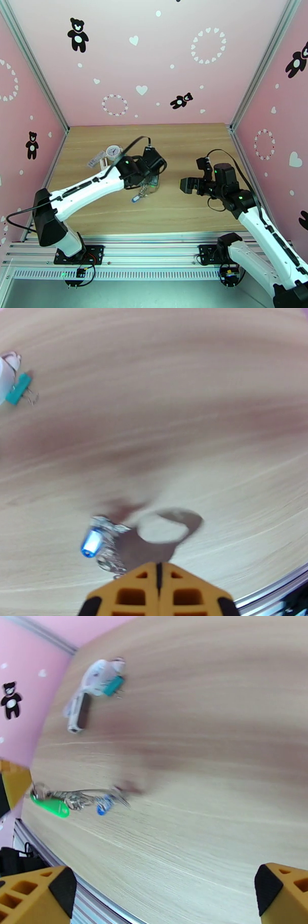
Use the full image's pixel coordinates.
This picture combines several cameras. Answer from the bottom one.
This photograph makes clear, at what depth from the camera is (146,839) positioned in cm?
30.0

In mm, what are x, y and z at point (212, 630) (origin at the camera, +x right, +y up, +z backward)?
(111, 274, -332)

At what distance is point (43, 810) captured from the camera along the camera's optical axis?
51.8 cm

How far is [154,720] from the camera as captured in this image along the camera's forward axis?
0.35m

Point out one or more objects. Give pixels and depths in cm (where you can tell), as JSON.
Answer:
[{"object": "blue key", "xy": [104, 807], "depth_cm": 36.4}, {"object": "green key", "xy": [52, 807], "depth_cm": 20.5}, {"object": "metal rings", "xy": [77, 797]}]

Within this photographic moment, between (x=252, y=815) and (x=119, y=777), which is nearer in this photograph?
(x=252, y=815)

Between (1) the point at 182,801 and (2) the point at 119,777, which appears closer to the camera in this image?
(1) the point at 182,801

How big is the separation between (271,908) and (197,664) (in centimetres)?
36.1

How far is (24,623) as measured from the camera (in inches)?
22.20

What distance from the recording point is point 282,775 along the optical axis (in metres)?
0.21

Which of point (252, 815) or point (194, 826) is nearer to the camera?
point (252, 815)

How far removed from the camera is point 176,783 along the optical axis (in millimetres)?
296

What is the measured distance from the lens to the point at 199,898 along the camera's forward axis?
0.23m

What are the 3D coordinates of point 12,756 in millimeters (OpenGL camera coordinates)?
(-537, 54, -667)

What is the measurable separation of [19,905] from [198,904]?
0.24m

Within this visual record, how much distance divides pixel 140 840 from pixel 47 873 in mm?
237

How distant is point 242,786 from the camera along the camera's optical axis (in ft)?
0.79

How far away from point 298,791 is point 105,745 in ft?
1.13
